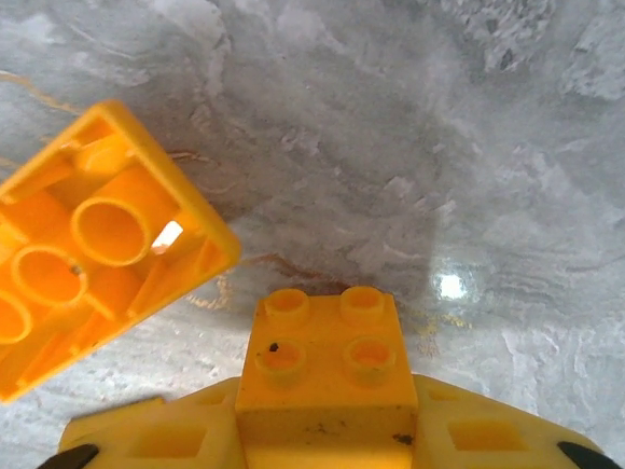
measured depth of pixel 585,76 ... 78 millimeters.
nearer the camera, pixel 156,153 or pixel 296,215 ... Pixel 156,153.
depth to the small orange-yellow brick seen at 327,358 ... 82 millimeters.
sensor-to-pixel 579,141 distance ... 83 millimeters.
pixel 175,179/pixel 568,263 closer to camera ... Pixel 175,179.
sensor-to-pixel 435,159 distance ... 86 millimeters.
